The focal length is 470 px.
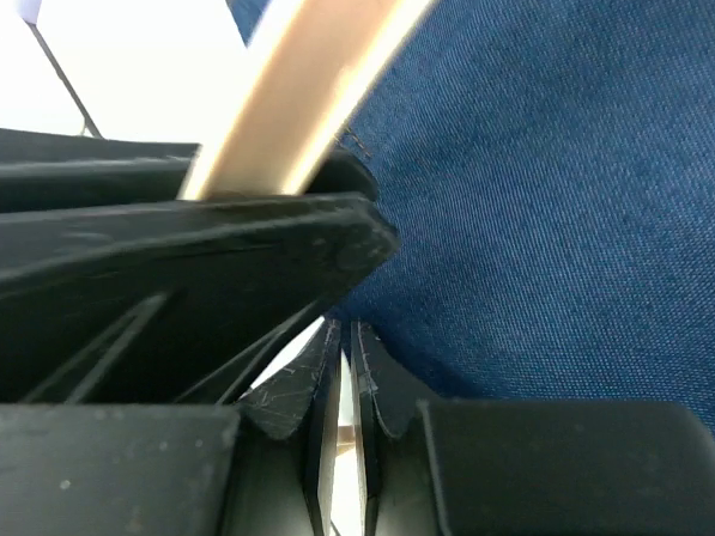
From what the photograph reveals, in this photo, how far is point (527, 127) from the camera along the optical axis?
0.147 m

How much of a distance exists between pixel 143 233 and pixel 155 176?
17 mm

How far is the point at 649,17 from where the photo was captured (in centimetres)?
12.6

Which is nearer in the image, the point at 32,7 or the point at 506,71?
the point at 506,71

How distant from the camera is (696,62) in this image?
0.396 feet

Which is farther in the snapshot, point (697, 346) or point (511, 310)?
point (511, 310)

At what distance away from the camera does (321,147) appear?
72 millimetres

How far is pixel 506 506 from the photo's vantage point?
0.097ft

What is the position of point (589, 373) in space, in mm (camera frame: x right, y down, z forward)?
(67, 31, 138)

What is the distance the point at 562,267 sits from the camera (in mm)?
139

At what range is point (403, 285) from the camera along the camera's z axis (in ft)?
0.552

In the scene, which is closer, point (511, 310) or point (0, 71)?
point (511, 310)

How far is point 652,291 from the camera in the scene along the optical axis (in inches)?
4.98

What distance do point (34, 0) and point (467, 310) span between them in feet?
1.706

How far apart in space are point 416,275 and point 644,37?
3.71 inches

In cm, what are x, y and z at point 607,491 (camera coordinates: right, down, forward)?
(1.6, 1.4, 3.0)

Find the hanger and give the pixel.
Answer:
(313, 62)

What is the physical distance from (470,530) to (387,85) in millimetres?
167
